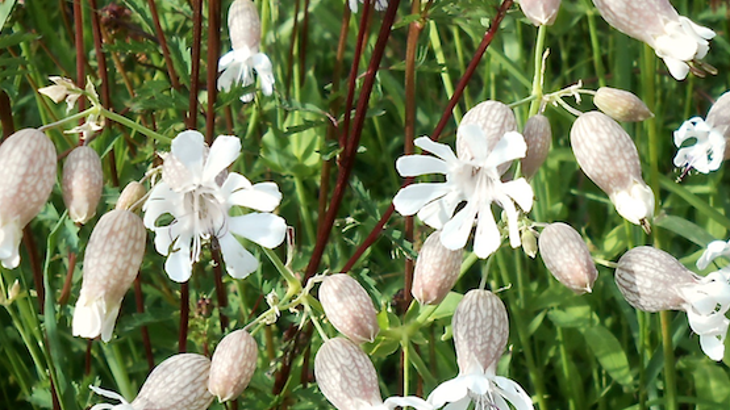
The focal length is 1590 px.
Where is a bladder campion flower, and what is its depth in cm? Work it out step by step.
Location: (467, 188)
Opposite edges: (400, 175), (533, 199)
Size in pixels = sqrt((533 - 400)^2 + (199 - 175)^2) = 135 px
Actual size: about 1.9 cm
Distance from the camera = focal length * actual size / size in pixels = 1590 * 1.9 / 135 = 22.4 cm
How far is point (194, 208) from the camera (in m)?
0.228
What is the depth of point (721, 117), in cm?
28.2
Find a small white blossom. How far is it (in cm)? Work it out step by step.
Location: (209, 206)
Opposite edges: (171, 147), (251, 272)
Size in pixels = sqrt((251 - 171)^2 + (272 - 147)^2) = 148 px
Actual size: about 2.1 cm
Distance from the camera = focal length * actual size / size in pixels = 1590 * 2.1 / 148 = 22.6 cm
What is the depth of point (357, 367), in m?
0.234
